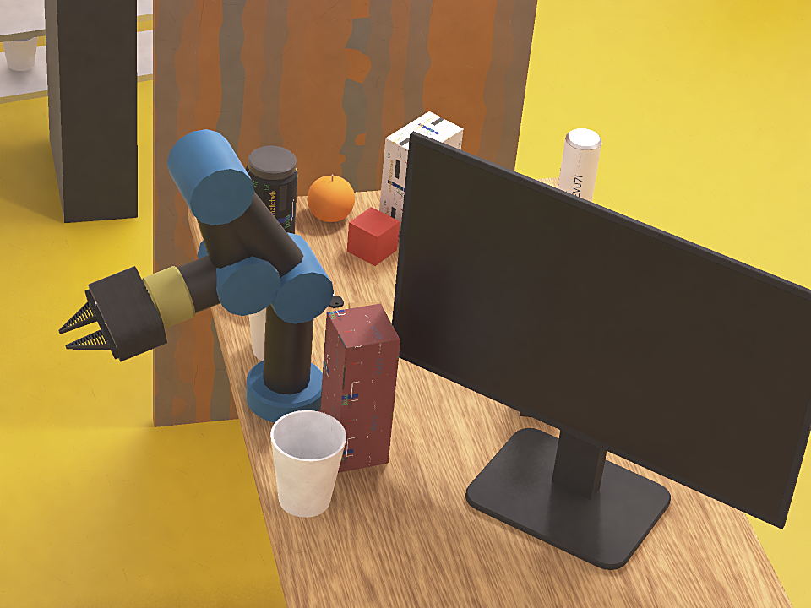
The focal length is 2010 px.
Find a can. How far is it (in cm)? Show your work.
Position in the image: (579, 163)
Edge pixels: (562, 160), (597, 166)
Span in the image = √((597 - 562)² + (166 - 160)²) = 36 px
True span ≈ 5.1 cm
Depth = focal length × true span / span in the image = 2010 × 5.1 / 36 = 284.8 cm
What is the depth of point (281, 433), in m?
2.422
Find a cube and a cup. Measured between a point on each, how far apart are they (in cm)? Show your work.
Cube: pixel (372, 236), depth ≈ 281.2 cm
Cup: pixel (307, 460), depth ≈ 236.0 cm
Gap in the image plane ≈ 28.8 cm
Depth gap = 281.2 - 236.0 = 45.2 cm
Total distance = √(gap in the image plane² + depth gap²) = √(28.8² + 45.2²) = 53.6 cm
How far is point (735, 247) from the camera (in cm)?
412.2
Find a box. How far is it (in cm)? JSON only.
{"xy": [361, 382], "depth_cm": 241.7}
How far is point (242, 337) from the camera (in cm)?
269.3
